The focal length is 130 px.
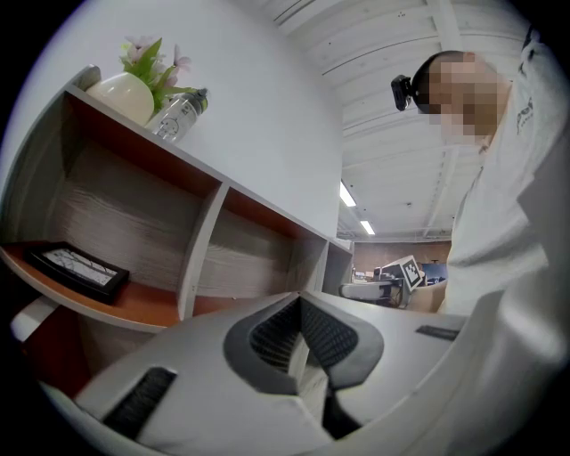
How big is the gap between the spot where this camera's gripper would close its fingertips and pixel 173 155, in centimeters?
20.8

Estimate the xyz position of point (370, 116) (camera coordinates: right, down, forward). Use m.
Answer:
(0.949, -1.319, 1.184)

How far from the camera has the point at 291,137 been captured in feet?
1.66

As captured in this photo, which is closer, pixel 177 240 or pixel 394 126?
pixel 177 240

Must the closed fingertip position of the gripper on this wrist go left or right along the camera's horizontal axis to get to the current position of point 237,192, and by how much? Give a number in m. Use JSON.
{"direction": "left", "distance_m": 0.090}

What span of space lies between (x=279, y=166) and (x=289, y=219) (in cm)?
25.9

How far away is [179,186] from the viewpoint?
0.21 metres

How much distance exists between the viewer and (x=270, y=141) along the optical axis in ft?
1.37

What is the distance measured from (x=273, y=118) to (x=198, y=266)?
55.1 cm

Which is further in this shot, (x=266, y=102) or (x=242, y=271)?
(x=266, y=102)

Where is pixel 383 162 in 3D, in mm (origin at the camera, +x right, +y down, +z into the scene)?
(1413, -977, 1684)

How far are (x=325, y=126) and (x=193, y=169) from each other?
0.97m

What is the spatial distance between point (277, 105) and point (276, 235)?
540 mm

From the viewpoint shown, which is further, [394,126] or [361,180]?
[361,180]

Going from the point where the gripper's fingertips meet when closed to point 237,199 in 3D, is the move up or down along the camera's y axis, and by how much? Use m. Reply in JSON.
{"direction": "up", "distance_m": 0.101}

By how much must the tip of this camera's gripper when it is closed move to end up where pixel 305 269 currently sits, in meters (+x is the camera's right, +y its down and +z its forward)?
(0.037, 0.078, 0.291)

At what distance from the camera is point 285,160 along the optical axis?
46.9cm

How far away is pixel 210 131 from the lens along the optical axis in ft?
0.87

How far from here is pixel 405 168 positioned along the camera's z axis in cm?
161.1

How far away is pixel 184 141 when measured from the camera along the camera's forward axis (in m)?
0.22

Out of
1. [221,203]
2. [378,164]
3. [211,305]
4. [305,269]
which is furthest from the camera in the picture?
[378,164]

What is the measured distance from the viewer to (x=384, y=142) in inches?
55.70

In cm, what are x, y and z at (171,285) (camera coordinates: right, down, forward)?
(-23.3, 11.5, 19.9)

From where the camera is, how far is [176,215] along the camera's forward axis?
22.1 cm

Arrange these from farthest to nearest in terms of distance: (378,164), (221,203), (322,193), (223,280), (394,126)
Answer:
(378,164)
(394,126)
(322,193)
(223,280)
(221,203)

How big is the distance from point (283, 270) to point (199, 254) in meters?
0.32

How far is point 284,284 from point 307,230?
8.41 inches
